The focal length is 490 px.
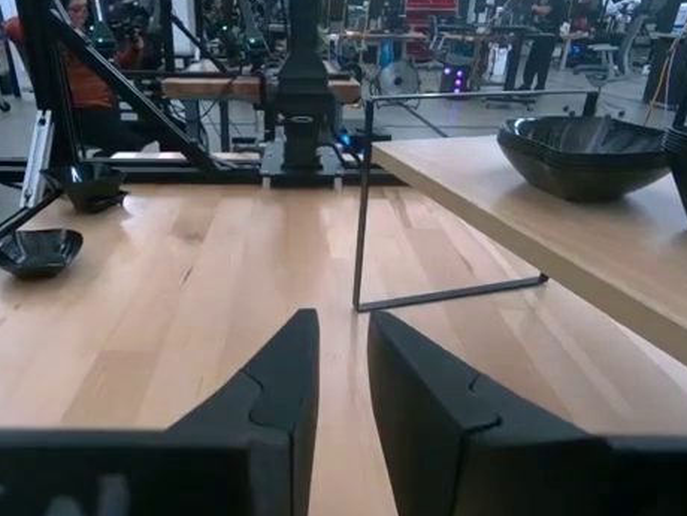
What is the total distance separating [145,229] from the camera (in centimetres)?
63.0

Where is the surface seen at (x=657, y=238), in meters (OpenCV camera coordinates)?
(0.146, -0.009, 0.240)

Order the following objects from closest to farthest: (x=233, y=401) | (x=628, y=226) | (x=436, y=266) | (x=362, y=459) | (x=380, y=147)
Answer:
1. (x=233, y=401)
2. (x=628, y=226)
3. (x=362, y=459)
4. (x=380, y=147)
5. (x=436, y=266)

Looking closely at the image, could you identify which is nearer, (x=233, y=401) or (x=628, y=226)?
(x=233, y=401)

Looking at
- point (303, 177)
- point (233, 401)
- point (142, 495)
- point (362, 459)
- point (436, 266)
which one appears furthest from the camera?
point (303, 177)

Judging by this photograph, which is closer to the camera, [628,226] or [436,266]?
[628,226]

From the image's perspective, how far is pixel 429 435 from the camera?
0.243 feet

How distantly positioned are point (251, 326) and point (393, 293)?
152 millimetres

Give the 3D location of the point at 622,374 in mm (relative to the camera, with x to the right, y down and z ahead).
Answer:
(222, 93, 410)

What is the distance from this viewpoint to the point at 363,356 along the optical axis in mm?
411

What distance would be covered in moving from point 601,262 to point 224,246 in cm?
45.4

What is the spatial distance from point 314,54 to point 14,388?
0.547 metres

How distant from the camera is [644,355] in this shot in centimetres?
43.6

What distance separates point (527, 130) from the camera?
0.987 feet

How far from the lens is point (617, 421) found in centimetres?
36.3

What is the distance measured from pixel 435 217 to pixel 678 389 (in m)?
0.359

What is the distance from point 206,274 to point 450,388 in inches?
19.03

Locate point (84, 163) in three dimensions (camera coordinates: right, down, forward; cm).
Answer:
(-41.0, -14.9, 73.5)

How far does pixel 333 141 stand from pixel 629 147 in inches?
21.52

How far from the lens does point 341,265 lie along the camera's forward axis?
557mm

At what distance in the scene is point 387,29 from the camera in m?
4.032

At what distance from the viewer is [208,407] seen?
0.063 meters

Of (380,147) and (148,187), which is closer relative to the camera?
(380,147)
